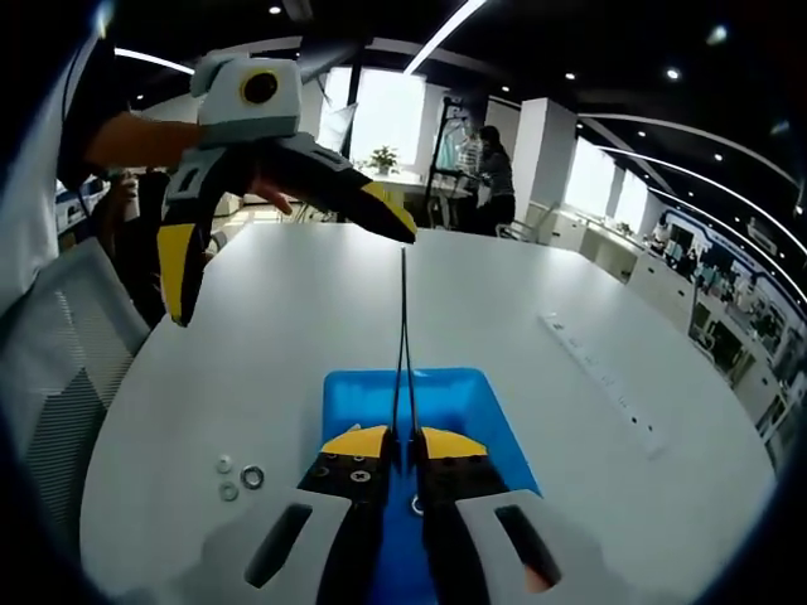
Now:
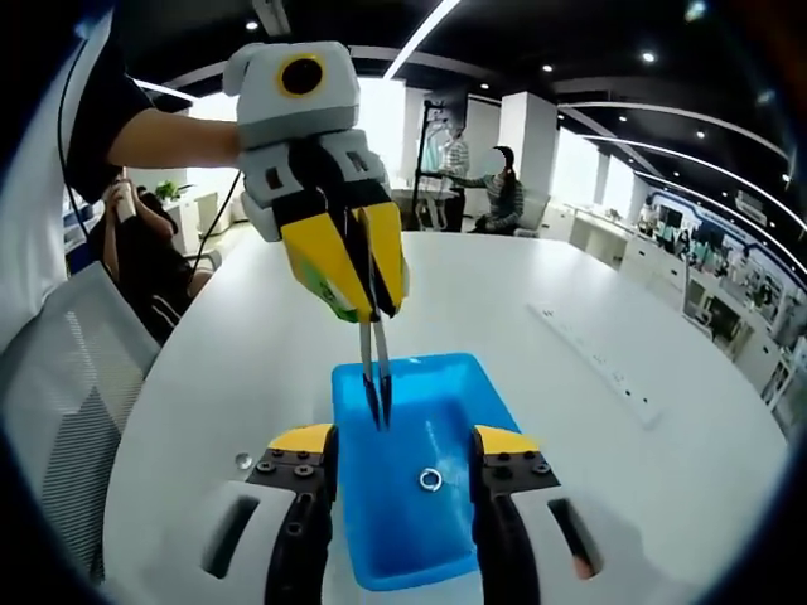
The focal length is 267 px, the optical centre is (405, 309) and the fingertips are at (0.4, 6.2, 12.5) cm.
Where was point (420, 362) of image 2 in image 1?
[425, 375]
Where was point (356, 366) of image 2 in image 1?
[353, 373]
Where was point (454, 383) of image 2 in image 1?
[459, 400]
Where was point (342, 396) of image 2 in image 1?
[335, 404]
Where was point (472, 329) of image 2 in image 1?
[478, 337]
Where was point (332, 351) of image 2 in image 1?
[329, 352]
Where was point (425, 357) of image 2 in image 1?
[431, 370]
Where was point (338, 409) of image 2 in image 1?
[329, 417]
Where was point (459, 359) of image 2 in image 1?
[467, 375]
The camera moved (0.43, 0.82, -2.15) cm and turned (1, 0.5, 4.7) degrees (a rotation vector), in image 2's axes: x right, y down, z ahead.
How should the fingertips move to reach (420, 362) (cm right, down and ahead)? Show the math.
In image 1: (425, 375)
Lens distortion: small
With the camera's turn undone = (425, 375) rotated by (-1, -0.5, -4.7) degrees = (428, 378)
Shift in y = 378 - 362 = 16 px
Pixels from centre = 378 - 309 = 69 px
Depth = (focal length × move down - pixels from centre × move ahead) / shift = (267 × 0.82 - 69 × (-2.15)) / 16 = (218.94 - (-148.35)) / 16 = 367.29 / 16 = 23.0 cm
Right of the camera = (x - centre x) × depth / focal length = (420 - 405) × 23.0 / 267 = 1.3 cm
Down from the camera = (y - centre y) × depth / focal length = (362 - 309) × 23.0 / 267 = 4.6 cm
Offset = (right, down, depth) - fingertips = (1.3, 4.6, 23.0) - (0.4, 6.2, 12.5) = (0.9, -1.6, 10.5) cm
Between the fingers? no
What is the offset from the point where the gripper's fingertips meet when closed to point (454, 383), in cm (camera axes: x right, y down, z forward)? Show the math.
In image 1: (459, 400)
Lens distortion: too large to triangulate
Depth by eye ≈ 23.7 cm
Right of the camera ≈ 4.5 cm
Down from the camera ≈ 6.8 cm
Offset = (right, down, depth) - fingertips = (4.5, 6.8, 23.7) - (0.4, 6.2, 12.5) = (4.1, 0.6, 11.2) cm
Between the fingers? no
